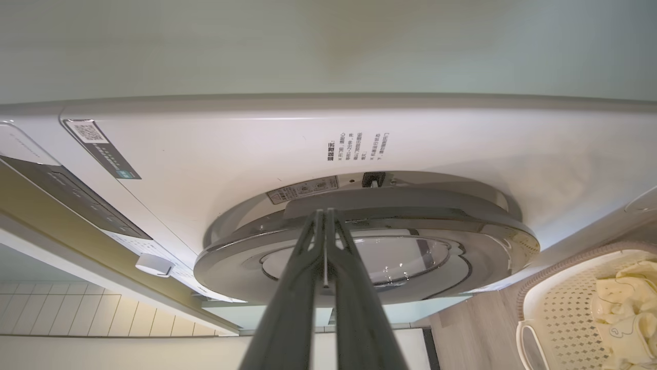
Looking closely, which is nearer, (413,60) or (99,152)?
(413,60)

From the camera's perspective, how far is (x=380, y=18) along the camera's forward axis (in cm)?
11.9

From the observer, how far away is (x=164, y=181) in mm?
213

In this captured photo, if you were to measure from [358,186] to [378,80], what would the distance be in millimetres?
92

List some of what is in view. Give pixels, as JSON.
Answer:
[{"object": "black-rimmed round door", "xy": [401, 257]}]

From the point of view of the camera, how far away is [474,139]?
0.182m

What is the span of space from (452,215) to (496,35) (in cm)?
11.9

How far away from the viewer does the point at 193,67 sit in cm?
13.8

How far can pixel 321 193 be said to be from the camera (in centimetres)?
21.2

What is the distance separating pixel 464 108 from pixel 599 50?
0.075 m

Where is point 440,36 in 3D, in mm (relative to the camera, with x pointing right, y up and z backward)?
(57, 75, -126)

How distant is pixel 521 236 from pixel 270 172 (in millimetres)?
230

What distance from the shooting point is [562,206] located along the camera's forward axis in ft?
0.936

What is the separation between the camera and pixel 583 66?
13.9cm

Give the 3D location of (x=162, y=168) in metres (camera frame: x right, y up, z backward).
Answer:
(-0.131, 0.012, -0.198)

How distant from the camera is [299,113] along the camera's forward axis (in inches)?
6.18

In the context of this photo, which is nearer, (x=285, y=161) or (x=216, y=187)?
(x=285, y=161)

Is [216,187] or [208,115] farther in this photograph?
[216,187]
